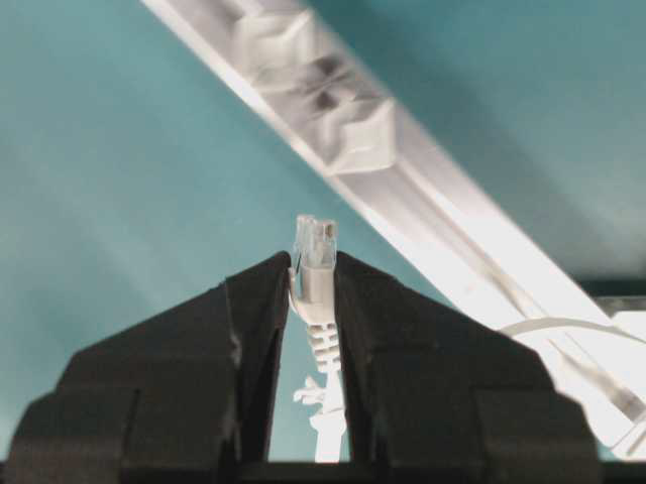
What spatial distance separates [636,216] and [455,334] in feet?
0.590

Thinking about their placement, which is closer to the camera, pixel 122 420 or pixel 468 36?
pixel 122 420

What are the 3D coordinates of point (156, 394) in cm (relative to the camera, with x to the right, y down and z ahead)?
(-1.8, 1.6, 7.3)

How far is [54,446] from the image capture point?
0.214 ft

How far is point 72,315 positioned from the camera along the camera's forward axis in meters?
0.233

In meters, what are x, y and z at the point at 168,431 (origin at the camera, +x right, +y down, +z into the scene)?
(-0.016, 0.019, 0.068)

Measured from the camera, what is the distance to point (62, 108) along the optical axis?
22.2cm

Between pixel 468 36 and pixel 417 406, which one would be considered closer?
pixel 417 406

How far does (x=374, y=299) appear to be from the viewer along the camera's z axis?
0.350ft

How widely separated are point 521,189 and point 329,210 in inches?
2.74

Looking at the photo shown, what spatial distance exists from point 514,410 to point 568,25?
0.194 meters

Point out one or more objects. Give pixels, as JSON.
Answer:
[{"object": "cable", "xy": [320, 301]}]

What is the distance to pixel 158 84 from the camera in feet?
0.731

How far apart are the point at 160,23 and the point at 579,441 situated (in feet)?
0.644

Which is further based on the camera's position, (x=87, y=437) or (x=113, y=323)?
(x=113, y=323)

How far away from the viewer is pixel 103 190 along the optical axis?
0.227 m

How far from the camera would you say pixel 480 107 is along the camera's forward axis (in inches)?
9.07

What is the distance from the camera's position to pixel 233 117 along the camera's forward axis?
225mm
